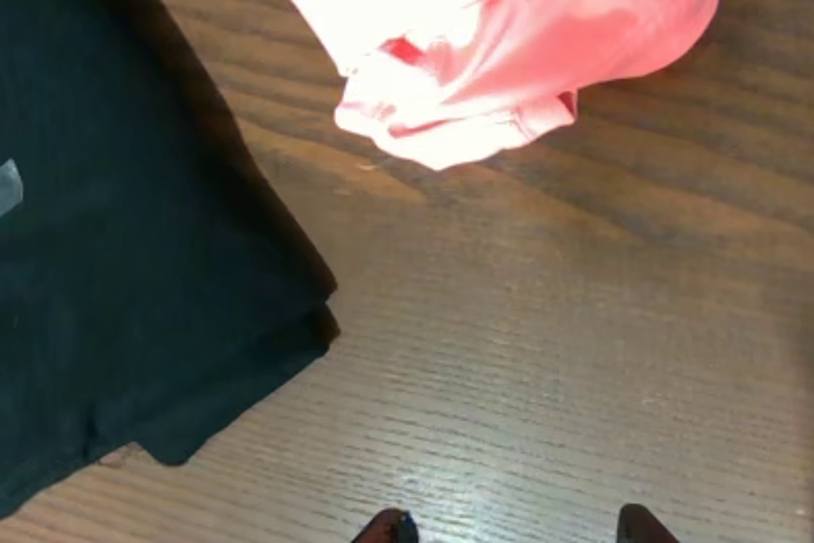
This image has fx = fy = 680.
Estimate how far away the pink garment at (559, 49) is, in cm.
21.9
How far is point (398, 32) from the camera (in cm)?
20.1
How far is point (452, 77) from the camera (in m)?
0.206
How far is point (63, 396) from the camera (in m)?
0.207
